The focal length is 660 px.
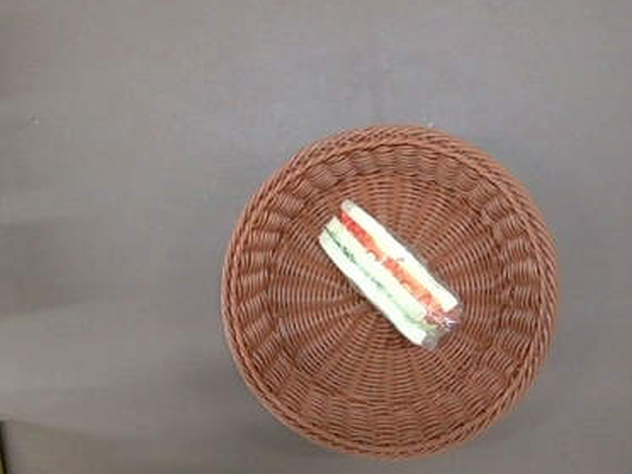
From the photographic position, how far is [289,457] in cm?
63.8

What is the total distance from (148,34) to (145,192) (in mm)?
142

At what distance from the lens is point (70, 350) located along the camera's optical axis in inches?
25.45

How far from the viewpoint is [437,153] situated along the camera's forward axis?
0.564 meters

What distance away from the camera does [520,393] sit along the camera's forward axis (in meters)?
0.568

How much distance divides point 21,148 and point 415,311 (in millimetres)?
405

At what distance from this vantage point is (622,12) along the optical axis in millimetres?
601

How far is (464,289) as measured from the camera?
608 millimetres

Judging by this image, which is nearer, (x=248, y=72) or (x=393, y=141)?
(x=393, y=141)

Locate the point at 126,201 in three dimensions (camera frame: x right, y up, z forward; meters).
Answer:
(-0.179, 0.032, 0.636)

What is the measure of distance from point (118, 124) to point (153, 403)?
0.270 metres

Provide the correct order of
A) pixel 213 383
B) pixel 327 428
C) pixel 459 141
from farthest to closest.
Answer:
pixel 213 383
pixel 327 428
pixel 459 141

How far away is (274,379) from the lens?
599 millimetres

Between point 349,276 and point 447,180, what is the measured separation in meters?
0.128

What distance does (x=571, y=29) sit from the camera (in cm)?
60.5

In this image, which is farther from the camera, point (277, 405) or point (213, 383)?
point (213, 383)

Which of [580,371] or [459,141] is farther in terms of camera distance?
[580,371]

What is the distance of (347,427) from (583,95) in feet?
1.217

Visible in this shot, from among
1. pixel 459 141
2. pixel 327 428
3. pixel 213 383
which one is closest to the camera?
pixel 459 141

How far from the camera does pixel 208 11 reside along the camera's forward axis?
0.623m

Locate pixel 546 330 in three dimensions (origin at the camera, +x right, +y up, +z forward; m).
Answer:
(0.202, -0.082, 0.567)

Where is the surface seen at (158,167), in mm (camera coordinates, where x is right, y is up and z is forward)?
(-147, 63, 632)

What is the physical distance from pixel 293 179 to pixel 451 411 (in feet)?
0.840
